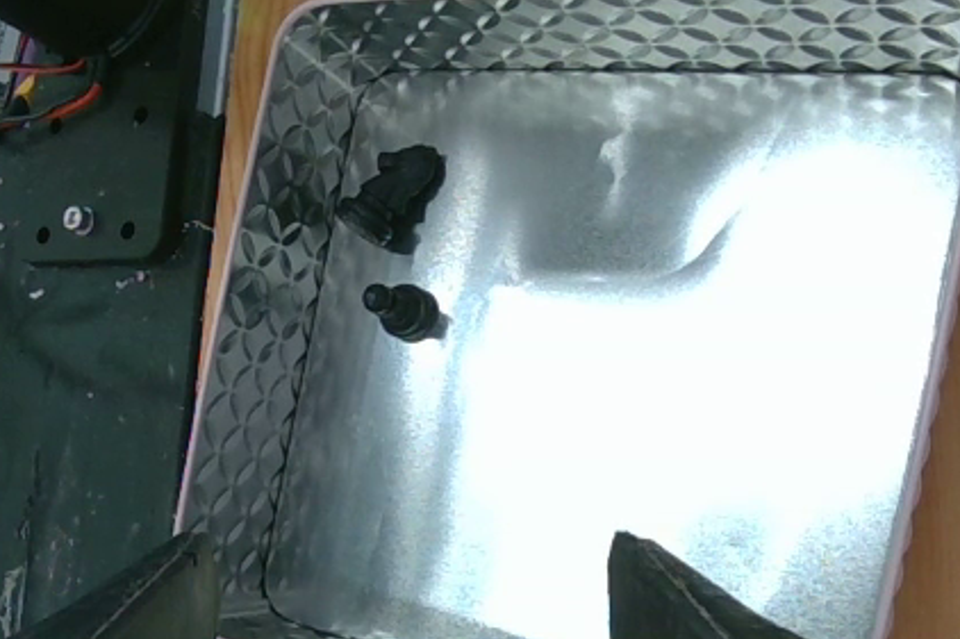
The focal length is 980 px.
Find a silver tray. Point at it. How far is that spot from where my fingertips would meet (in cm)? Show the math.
Where the fingertips would meet: pixel (372, 563), depth ~ 14.9 cm
Silver tray: pixel (685, 258), depth ~ 25.2 cm
Forward = object depth - fingertip depth = 25.2 - 14.9 = 10.3 cm
Right of the fingertips ~ 7.7 cm
Down from the fingertips ~ -6.6 cm
Distance = sqrt(forward**2 + right**2 + down**2) = sqrt(10.3**2 + 7.7**2 + (-6.6)**2) = 14.5 cm
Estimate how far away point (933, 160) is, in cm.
22.8
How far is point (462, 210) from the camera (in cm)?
28.2
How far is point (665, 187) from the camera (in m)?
0.256
